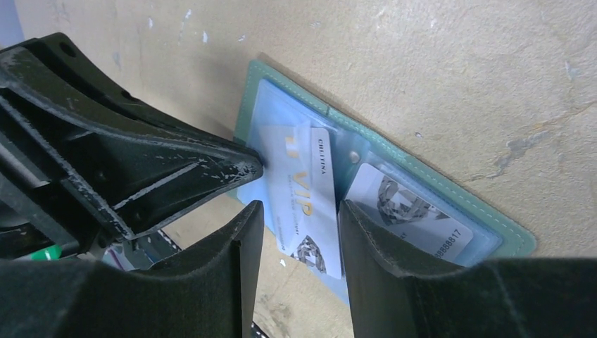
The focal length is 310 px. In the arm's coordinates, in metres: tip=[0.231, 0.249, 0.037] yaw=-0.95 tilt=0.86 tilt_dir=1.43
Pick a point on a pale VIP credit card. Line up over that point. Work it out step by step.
Pale VIP credit card: at (297, 153)
Going straight down, the gripper lands at: (323, 193)
Error right in the image ≈ -0.019 m
Error up in the image ≈ 0.018 m
Image right, in the arm's axes = (cos(yaw), sin(yaw)) = (cos(-0.95), sin(-0.95)) = (0.582, -0.813)
Image up, in the arm's axes = (-sin(yaw), cos(yaw)) = (0.813, 0.582)
Move = error right × image right + error up × image up = -0.019 × (0.582, -0.813) + 0.018 × (0.813, 0.582) = (0.004, 0.026) m
Goal = tip + move = (0.231, 0.249) + (0.004, 0.026) = (0.235, 0.275) m
Distance to move = √(0.004² + 0.026²) = 0.026 m
Lined up before moving (within 0.02 m)? 0.026 ≥ 0.02, so no
